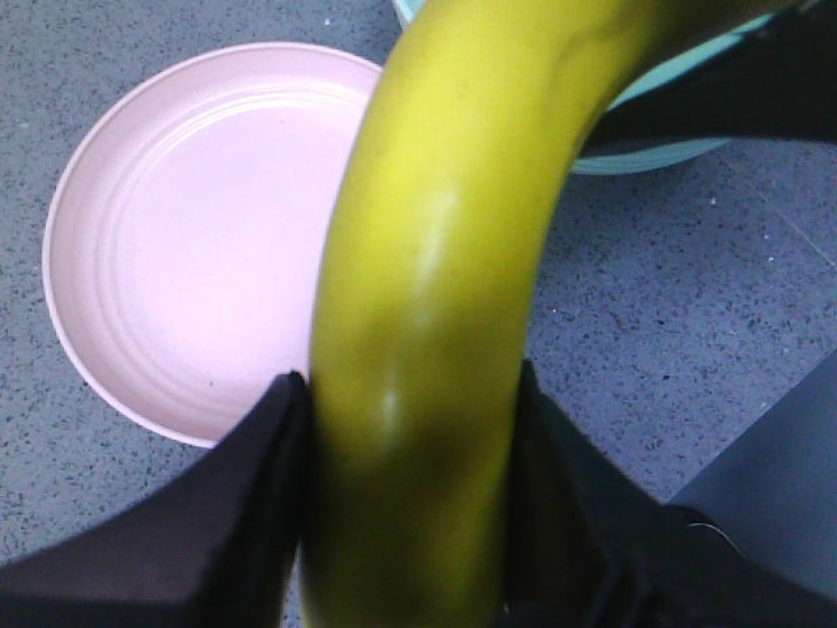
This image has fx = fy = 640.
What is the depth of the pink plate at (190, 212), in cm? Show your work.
Real size ≈ 18.6 cm
Opposite edges: (144, 425), (237, 48)
Apparent size = √((237 − 144)² + (425 − 48)²) = 388 px
Distance = focal length × real size ÷ apparent size = 640 × 18.6 ÷ 388 = 30.7 cm
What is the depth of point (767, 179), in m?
0.329
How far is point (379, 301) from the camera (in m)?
0.103
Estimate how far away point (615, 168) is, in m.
0.263
